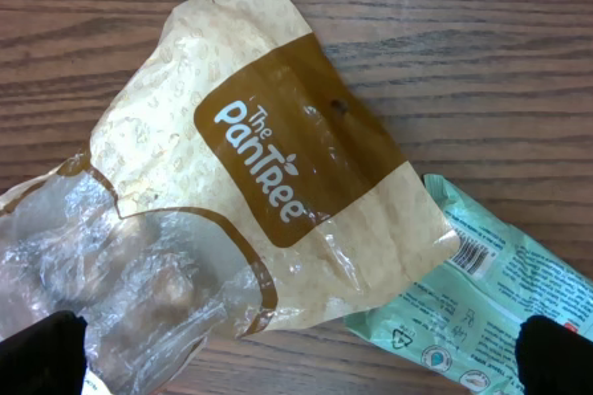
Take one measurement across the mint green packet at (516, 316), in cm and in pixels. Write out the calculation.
Physical size: about 7.0 cm
Edge pixels: (474, 394), (552, 254)
Size in the image = sqrt((552 - 474)^2 + (394 - 254)^2) = 160 px
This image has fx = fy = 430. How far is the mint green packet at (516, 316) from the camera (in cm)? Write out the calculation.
Depth = focal length * physical size / size in the image = 430 * 7.0 / 160 = 18.8 cm
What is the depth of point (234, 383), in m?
0.23
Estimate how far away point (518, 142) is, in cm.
19.2
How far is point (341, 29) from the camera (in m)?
0.19
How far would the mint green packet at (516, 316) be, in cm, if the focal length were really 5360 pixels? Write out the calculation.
Depth = focal length * physical size / size in the image = 5360 * 7.0 / 160 = 234.5 cm
